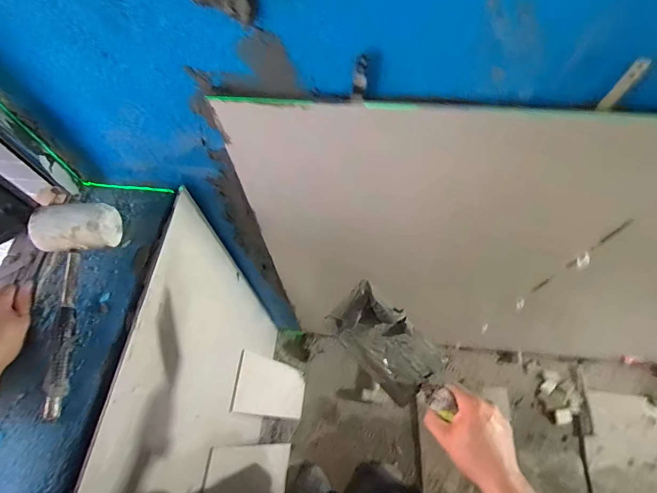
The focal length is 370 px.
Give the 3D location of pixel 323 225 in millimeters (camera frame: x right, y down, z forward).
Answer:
(-10, -45, 784)

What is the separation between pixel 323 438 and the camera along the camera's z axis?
4.402 feet

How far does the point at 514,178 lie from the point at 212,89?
61.8cm

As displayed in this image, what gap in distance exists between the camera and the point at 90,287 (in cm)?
54.1

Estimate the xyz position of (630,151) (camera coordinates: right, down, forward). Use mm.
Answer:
(530, -167, 651)

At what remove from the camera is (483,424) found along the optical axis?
0.442 metres

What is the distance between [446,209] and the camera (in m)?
0.817

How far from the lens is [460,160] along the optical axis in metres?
0.781

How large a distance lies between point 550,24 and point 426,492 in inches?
55.40

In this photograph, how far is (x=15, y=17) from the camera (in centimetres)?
38.7

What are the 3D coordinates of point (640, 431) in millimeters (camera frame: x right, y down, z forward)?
(1112, 658, 1319)

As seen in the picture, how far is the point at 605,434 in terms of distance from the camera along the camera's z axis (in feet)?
4.383

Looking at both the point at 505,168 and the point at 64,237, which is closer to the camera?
the point at 64,237

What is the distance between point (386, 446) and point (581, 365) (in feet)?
2.639

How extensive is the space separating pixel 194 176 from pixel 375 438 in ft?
3.821

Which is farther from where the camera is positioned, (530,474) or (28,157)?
(530,474)

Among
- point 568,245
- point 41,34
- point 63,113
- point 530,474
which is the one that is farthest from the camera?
point 530,474

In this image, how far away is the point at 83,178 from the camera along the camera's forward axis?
606mm

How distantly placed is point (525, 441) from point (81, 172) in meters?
1.526

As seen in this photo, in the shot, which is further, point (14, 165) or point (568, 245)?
point (568, 245)

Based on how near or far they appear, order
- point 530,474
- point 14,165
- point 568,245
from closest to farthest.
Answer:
1. point 14,165
2. point 568,245
3. point 530,474

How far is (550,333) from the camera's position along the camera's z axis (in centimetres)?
150.5

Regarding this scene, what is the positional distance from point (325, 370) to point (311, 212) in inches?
34.83
